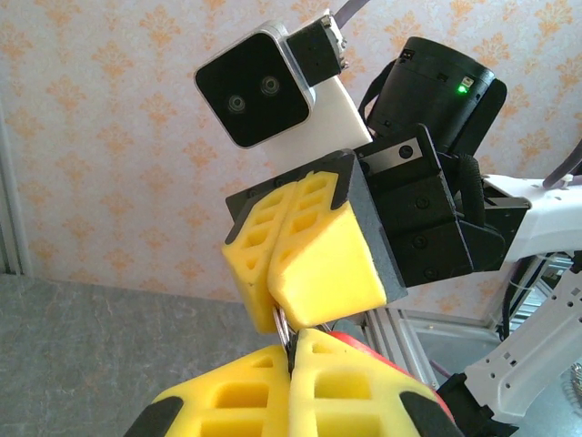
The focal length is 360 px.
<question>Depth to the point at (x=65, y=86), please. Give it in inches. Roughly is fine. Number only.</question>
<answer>22</answer>
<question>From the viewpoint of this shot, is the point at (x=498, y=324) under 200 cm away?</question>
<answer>yes</answer>
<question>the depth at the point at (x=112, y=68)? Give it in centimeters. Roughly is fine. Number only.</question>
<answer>55</answer>
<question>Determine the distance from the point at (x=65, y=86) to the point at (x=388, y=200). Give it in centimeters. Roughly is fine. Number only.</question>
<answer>59</answer>
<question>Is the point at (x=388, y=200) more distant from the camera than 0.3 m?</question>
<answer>no</answer>
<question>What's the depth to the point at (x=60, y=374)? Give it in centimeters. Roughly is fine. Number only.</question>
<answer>51</answer>
